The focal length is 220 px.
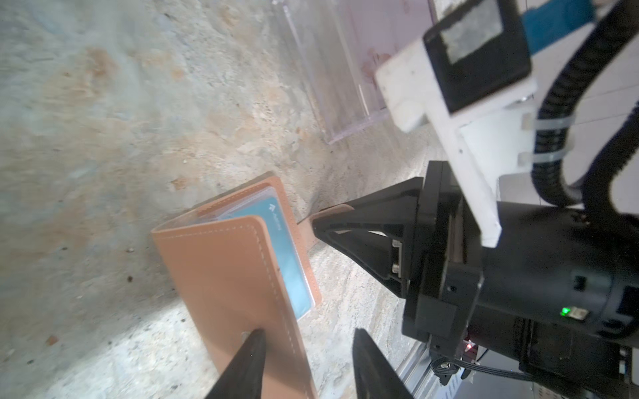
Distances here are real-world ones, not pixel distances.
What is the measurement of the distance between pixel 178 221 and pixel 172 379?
83 mm

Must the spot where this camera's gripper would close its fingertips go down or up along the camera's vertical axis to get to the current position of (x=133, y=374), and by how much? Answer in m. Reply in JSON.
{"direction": "down", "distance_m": 0.030}

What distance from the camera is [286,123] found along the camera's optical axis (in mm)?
163

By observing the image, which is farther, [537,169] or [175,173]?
[175,173]

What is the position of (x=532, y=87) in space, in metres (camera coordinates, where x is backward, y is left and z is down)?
(-0.075, -0.075, -0.038)

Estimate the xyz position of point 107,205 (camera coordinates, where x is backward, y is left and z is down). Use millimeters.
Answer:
(-108, 99, -2)

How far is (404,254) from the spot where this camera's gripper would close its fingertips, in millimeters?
69

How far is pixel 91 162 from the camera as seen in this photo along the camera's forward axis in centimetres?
10.5

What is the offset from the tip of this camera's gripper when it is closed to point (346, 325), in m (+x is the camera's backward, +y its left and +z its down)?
(-0.110, -0.034, 0.050)

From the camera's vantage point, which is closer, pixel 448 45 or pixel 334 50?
pixel 448 45

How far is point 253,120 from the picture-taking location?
0.149 metres

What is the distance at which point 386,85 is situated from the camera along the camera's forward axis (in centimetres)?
9.3

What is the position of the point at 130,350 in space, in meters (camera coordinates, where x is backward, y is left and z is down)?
(-0.115, 0.092, 0.068)

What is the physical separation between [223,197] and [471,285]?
0.133m

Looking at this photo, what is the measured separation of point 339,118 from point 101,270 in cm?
18.3

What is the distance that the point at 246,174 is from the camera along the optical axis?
14.8 centimetres

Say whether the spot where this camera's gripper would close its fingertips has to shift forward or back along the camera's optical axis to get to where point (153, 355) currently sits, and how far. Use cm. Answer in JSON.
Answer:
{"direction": "forward", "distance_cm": 2.5}

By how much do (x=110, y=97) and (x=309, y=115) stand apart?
0.118 metres

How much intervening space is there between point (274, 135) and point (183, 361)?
0.143m

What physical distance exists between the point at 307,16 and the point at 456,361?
0.374 metres

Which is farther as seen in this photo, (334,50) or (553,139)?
(334,50)

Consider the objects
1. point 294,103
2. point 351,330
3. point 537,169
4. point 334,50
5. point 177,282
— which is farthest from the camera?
point 351,330

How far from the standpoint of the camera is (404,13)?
157 mm

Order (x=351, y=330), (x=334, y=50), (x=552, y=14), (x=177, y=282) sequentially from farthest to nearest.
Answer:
(x=351, y=330) > (x=334, y=50) > (x=177, y=282) > (x=552, y=14)

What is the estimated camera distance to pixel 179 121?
12.5 centimetres

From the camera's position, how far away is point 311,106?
176 millimetres

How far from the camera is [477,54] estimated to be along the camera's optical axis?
77 mm
